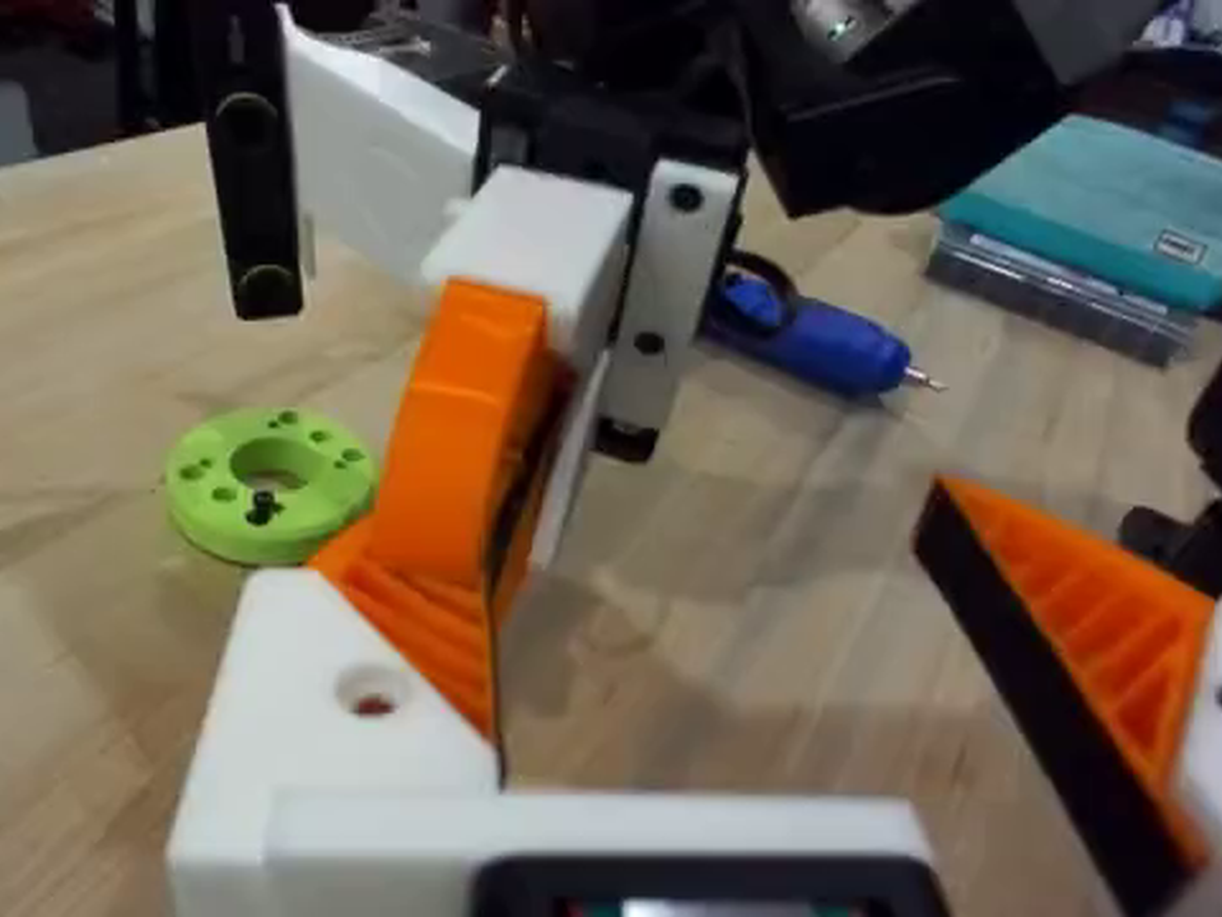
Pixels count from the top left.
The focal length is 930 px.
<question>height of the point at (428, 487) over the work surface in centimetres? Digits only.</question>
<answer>19.9</answer>
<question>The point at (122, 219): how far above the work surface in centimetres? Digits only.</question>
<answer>0.0</answer>
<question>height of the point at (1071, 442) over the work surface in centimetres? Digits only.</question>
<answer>0.0</answer>
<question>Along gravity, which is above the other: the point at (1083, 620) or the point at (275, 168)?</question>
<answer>point at (1083, 620)</answer>
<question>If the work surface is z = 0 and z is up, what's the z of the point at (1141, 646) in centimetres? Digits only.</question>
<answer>21.5</answer>
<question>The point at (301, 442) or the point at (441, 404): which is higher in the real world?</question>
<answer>point at (441, 404)</answer>
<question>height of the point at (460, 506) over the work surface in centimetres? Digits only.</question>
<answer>19.8</answer>
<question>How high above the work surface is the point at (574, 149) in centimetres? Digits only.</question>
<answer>21.1</answer>
